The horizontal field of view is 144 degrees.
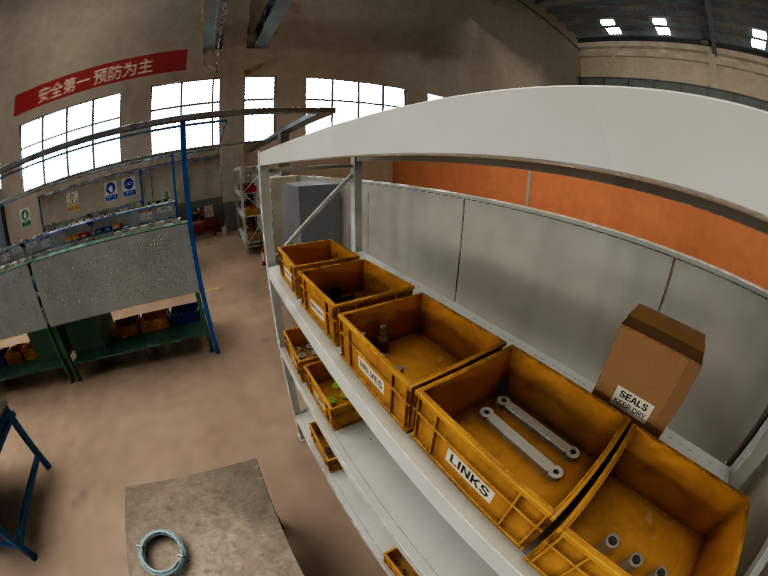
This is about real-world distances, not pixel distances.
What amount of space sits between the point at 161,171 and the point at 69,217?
385.0 centimetres

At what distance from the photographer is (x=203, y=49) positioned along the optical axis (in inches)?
250.98

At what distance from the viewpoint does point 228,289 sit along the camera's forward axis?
491.5 cm

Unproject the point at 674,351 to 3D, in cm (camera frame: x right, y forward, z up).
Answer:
(53.7, 37.2, -11.7)

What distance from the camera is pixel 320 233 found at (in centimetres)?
320.4

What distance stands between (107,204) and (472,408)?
11523mm

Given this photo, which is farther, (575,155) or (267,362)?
(267,362)

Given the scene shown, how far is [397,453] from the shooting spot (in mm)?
606

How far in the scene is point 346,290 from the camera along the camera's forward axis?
1291 mm

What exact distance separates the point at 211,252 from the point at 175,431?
6.067 meters

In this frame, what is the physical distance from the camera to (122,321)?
301.7 centimetres

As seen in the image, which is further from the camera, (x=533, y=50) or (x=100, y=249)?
(x=533, y=50)

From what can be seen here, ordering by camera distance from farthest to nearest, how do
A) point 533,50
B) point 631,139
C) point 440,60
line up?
point 533,50
point 440,60
point 631,139

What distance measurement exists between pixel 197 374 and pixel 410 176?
33.764ft

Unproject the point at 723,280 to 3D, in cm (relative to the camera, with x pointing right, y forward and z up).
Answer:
(122.6, 60.3, 2.7)

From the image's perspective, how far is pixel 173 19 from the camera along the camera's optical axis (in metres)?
5.476

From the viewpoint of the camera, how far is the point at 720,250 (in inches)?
123.91

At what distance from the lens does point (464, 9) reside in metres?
10.464

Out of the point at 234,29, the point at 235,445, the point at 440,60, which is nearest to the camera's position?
the point at 235,445

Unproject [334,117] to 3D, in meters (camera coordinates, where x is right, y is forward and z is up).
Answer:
(-1.869, 10.181, 6.437)

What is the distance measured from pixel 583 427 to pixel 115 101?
1236.3 centimetres

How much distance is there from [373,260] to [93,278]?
3.016 meters

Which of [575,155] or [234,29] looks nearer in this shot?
[575,155]
